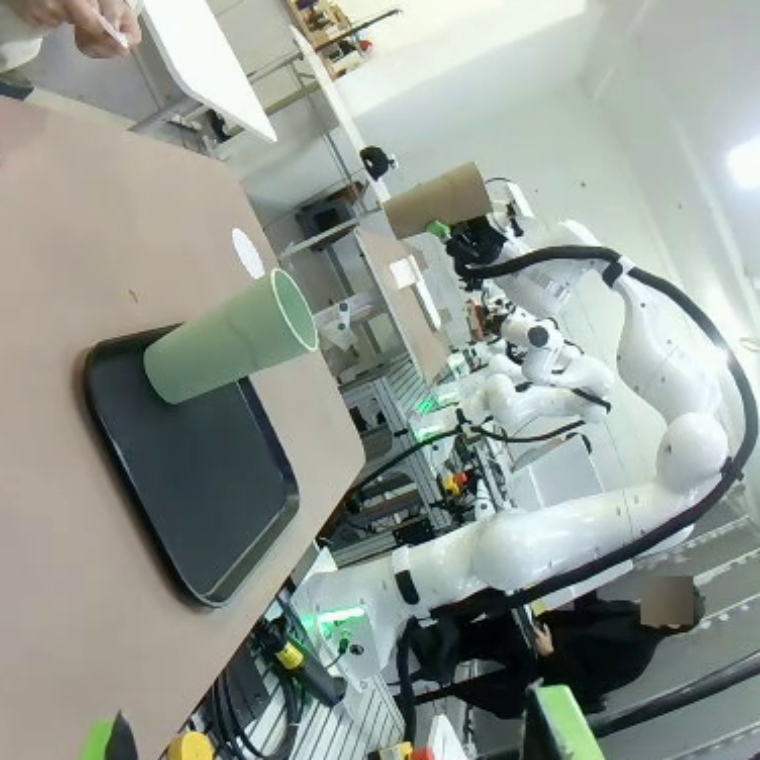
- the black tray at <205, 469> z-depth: 74 cm
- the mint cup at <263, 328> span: 17 cm
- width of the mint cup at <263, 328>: 7 cm
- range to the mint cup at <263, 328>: 65 cm
